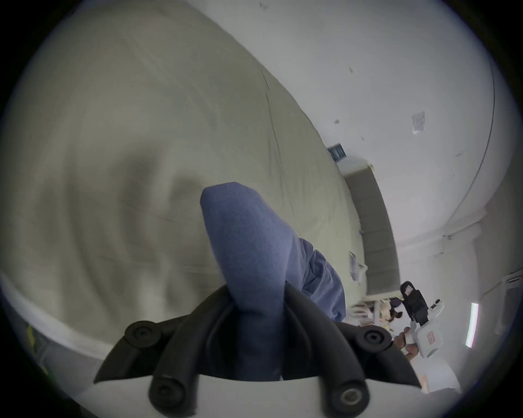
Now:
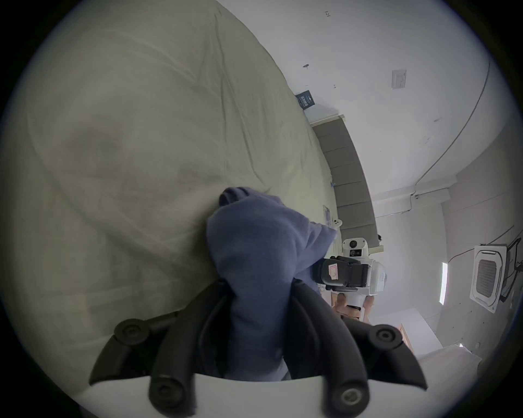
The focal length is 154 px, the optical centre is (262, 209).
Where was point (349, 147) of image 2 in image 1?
[376, 196]
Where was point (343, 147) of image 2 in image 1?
[372, 196]
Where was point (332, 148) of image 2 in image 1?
[361, 198]
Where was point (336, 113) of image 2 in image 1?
[365, 163]
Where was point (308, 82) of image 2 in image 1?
[339, 136]
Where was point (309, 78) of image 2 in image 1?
[340, 133]
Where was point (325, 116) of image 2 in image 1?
[355, 167]
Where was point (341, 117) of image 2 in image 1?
[369, 166]
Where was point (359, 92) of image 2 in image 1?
[385, 141]
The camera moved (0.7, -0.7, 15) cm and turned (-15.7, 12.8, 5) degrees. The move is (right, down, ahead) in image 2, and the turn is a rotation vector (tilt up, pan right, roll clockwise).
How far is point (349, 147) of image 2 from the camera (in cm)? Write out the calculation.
Match in image 1: (376, 196)
Lens distortion: too large to triangulate
Depth ≈ 104.1 cm
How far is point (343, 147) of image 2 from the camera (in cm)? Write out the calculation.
Match in image 1: (372, 196)
Lens distortion: too large to triangulate
Depth ≈ 106.2 cm
